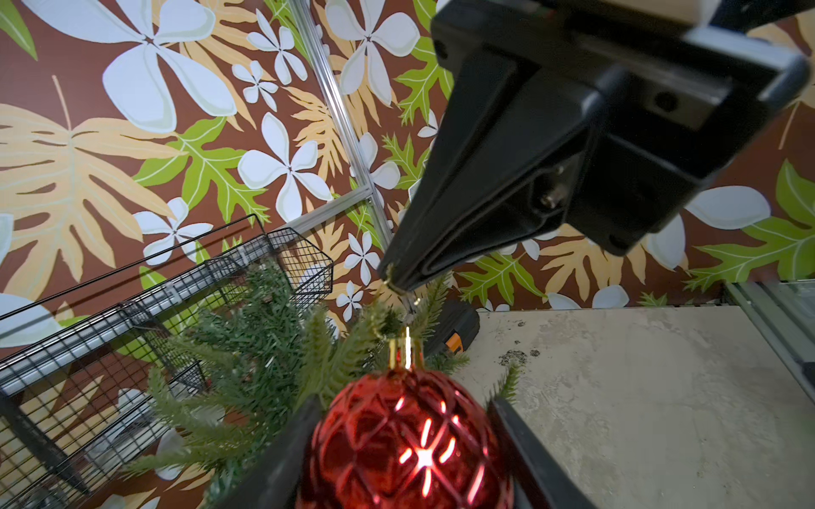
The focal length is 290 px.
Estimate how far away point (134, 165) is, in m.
0.417
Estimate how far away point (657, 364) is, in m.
0.467
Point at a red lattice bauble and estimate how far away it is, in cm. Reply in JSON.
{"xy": [405, 440], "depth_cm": 6.2}
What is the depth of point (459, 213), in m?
0.091
